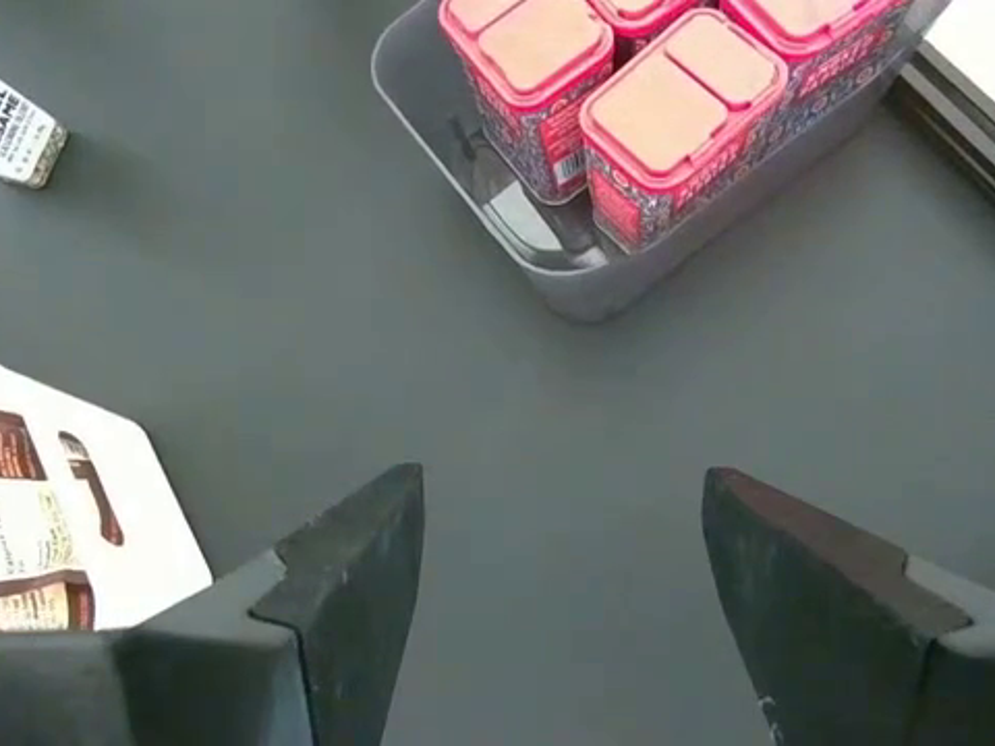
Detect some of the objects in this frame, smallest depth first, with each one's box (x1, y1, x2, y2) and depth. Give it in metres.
- red spice container: [580, 10, 788, 251], 0.229 m
- red spice container: [721, 0, 910, 145], 0.231 m
- red spice container: [439, 0, 614, 203], 0.247 m
- gray plastic bin: [371, 0, 949, 321], 0.318 m

